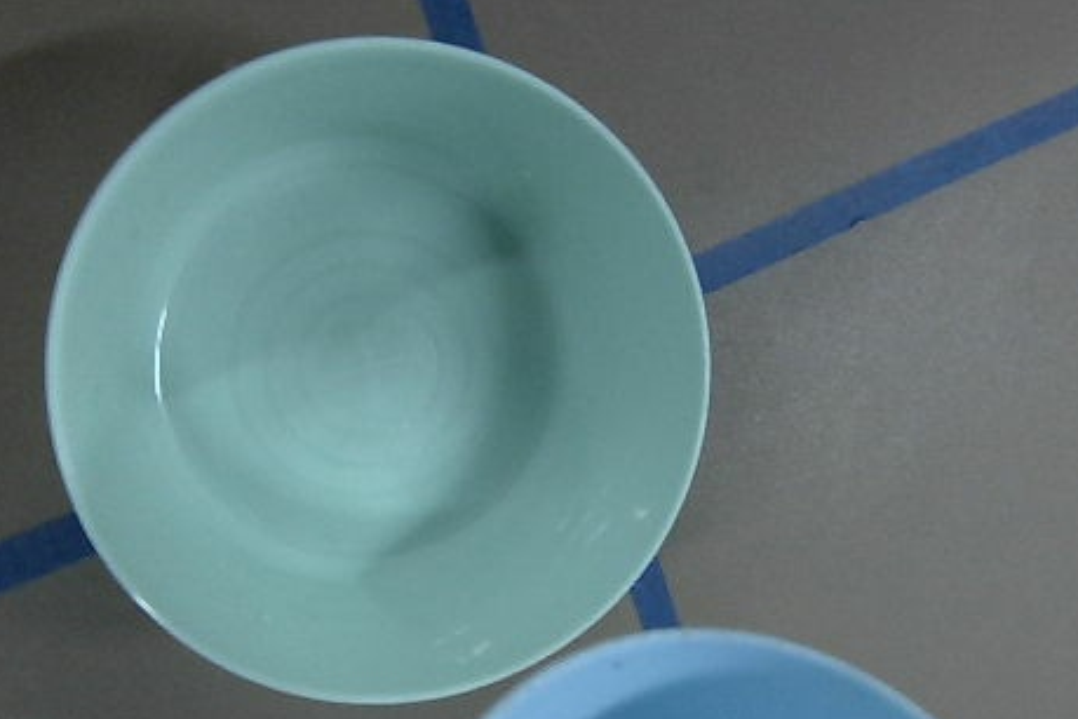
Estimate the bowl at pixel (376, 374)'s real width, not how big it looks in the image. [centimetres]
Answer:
11.6 centimetres
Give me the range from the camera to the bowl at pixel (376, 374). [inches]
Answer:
8.8 inches
